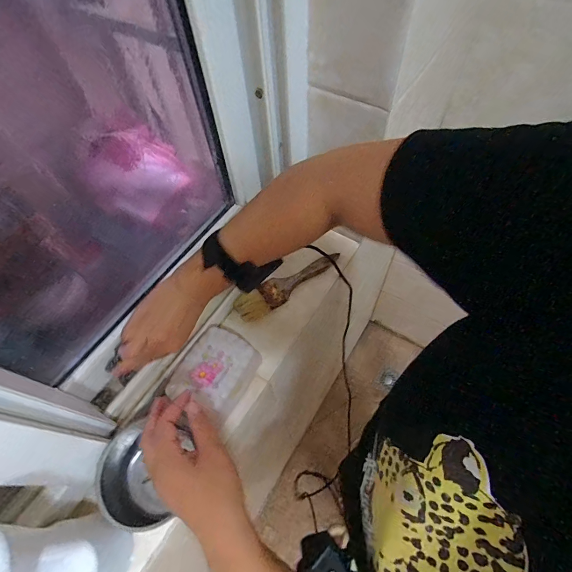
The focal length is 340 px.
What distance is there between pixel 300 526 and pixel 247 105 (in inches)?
47.38

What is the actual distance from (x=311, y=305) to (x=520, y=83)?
19.70 inches

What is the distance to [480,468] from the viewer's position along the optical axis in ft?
0.690

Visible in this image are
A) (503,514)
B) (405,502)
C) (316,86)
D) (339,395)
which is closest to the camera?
(503,514)

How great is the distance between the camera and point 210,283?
398 millimetres

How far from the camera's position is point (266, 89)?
15.42 inches

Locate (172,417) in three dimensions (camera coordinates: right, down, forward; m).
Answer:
(-0.105, 0.121, 0.313)

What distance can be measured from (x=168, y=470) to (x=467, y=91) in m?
0.730

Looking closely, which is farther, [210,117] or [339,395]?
[339,395]

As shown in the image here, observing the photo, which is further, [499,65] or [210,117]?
[499,65]

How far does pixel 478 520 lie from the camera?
0.214m

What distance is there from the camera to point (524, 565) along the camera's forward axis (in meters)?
0.191

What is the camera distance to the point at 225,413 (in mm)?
410

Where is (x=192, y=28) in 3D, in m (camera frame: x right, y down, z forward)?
(-0.087, -0.240, 0.317)

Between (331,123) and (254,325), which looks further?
(254,325)

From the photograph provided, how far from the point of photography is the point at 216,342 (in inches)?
17.15

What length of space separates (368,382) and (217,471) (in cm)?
108.9

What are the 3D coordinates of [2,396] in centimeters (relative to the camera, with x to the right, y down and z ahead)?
(-21.5, 8.4, 25.9)

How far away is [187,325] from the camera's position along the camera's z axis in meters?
0.400

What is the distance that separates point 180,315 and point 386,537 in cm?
28.8

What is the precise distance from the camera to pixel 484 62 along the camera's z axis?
21.67 inches

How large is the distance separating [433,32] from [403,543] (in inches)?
26.58

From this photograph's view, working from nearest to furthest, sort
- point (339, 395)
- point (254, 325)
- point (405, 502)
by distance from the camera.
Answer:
point (405, 502) → point (254, 325) → point (339, 395)
